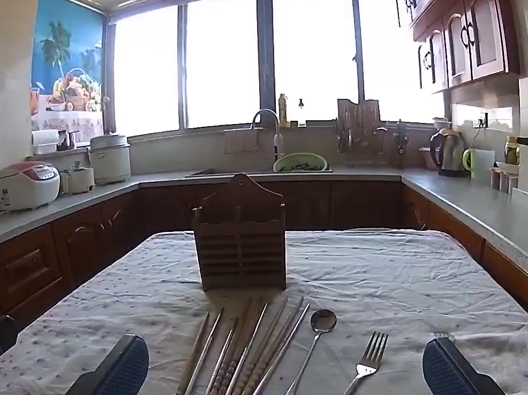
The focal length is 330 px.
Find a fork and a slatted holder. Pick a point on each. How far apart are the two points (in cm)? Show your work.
Fork: pixel (367, 366), depth ≈ 33.9 cm
Slatted holder: pixel (239, 224), depth ≈ 50.7 cm
Difference across the image ≈ 23.1 cm
Depth difference = 50.7 − 33.9 = 16.8 cm
Total distance = √(difference across the image² + depth difference²) = √(23.1² + 16.8²) = 28.6 cm
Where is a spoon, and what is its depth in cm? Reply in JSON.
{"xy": [323, 320], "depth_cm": 42.9}
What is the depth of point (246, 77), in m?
2.186
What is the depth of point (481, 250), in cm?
70.0
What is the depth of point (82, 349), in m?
0.363
